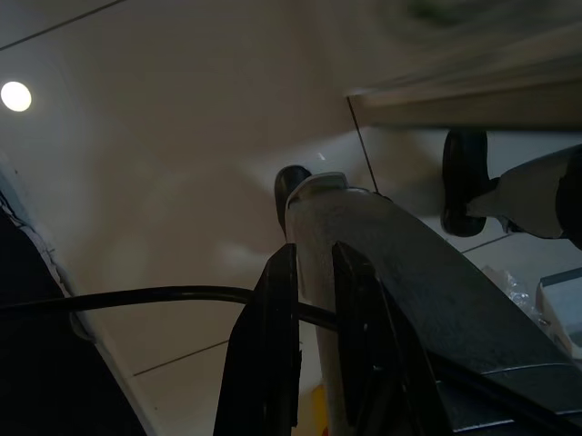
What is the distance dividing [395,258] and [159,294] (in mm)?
95

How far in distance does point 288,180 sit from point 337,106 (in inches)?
5.34

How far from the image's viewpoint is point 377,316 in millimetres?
81

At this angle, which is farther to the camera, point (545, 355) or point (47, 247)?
point (47, 247)

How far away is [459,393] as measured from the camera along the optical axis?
0.10 m

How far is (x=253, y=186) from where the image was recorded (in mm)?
580

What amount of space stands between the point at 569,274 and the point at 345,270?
0.72 metres

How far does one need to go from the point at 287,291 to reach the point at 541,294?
683 millimetres

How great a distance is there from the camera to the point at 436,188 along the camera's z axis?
61.1 cm

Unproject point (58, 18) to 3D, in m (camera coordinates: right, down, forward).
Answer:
(-0.325, -0.280, 0.502)

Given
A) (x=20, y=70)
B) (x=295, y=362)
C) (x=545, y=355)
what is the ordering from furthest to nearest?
(x=20, y=70) → (x=545, y=355) → (x=295, y=362)

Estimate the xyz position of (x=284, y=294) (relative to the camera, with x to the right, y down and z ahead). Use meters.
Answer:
(-0.002, 0.019, 0.089)

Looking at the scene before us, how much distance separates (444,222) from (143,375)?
0.58 m

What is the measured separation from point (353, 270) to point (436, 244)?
7.7 centimetres

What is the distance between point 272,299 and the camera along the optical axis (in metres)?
0.09

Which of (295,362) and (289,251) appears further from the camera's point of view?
(289,251)

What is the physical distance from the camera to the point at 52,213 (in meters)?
0.55

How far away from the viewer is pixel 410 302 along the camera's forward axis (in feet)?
0.40

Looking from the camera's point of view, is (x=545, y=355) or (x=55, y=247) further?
(x=55, y=247)

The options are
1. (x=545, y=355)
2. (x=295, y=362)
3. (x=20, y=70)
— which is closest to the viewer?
(x=295, y=362)

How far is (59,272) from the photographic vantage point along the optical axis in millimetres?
572

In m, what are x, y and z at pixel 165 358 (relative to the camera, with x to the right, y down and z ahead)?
(-0.218, 0.243, 0.629)

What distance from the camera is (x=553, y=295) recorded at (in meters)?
0.60
